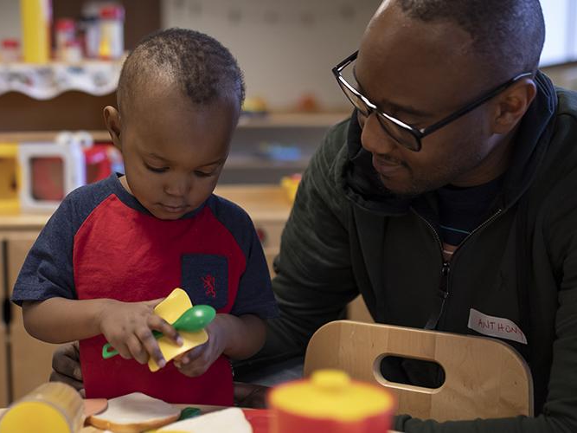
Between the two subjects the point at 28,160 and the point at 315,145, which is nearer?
the point at 28,160

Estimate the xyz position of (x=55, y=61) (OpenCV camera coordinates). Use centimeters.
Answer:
(-85, -57, 274)

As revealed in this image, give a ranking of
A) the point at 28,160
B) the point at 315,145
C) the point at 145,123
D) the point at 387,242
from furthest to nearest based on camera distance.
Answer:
the point at 315,145, the point at 28,160, the point at 387,242, the point at 145,123

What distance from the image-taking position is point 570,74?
11.2 feet

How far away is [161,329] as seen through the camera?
0.91 m

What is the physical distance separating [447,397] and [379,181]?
38 centimetres

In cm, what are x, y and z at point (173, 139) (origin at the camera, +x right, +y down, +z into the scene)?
(-16, -10, 102)

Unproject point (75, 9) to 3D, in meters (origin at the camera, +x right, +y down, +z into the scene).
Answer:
(-1.84, -1.79, 6.48)

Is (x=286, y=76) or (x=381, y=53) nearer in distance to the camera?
(x=381, y=53)

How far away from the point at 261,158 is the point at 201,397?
4257 millimetres

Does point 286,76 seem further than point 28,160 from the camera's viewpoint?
Yes

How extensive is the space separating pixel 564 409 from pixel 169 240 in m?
0.61

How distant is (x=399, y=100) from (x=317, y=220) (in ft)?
1.40

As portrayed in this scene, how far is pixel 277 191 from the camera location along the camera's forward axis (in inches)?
122

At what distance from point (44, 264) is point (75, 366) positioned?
22 cm

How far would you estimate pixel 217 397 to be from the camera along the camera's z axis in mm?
1185

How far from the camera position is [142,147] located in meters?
1.04

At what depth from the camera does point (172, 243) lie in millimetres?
1149

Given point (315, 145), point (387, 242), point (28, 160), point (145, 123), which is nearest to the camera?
point (145, 123)

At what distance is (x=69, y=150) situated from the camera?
2.59 m

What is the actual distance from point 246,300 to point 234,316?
0.05m

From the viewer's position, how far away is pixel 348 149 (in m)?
1.35

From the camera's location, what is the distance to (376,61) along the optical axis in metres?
1.12
